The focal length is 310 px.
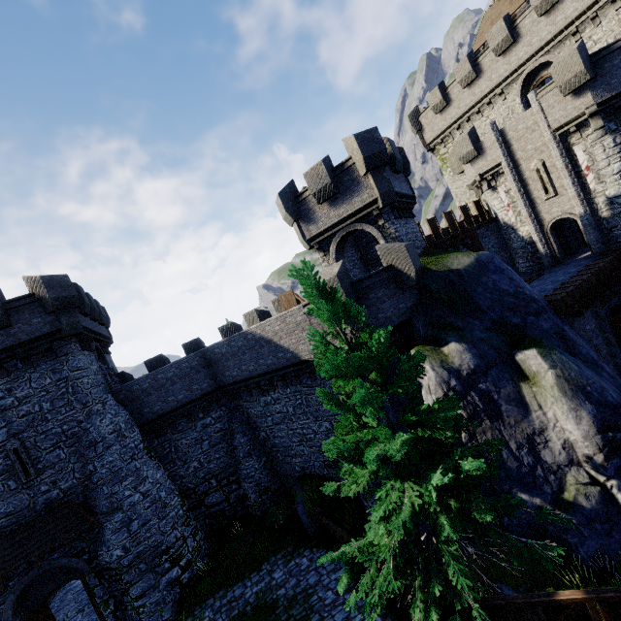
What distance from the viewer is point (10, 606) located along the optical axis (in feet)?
45.1

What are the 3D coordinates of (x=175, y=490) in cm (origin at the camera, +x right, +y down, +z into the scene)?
(-745, 991, 1709)

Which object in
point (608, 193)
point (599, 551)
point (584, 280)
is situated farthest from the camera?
point (608, 193)

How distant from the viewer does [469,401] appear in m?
11.6

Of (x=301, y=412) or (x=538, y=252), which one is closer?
(x=301, y=412)

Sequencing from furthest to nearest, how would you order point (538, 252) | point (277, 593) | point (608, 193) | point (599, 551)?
point (538, 252) → point (608, 193) → point (277, 593) → point (599, 551)

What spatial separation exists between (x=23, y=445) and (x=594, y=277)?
30429 mm

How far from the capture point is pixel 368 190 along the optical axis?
52.1ft

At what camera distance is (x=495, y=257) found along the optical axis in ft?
50.4

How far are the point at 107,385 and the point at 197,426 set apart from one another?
5.97m

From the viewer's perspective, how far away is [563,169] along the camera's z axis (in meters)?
19.7

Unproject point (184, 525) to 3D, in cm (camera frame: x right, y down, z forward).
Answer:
(-672, 1150, 1661)

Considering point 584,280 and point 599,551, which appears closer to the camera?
point 599,551

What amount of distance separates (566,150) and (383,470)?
22869mm

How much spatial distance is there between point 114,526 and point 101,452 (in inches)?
138

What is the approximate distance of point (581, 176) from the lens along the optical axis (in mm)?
19516

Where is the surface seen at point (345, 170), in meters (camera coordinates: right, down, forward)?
(1.84, -7.30, 16.17)

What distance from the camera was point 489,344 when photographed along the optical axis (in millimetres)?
12430

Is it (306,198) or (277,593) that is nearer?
(277,593)

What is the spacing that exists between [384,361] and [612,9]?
27019 millimetres

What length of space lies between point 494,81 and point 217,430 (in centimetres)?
3302

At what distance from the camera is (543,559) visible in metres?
6.68

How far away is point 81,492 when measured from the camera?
1541cm
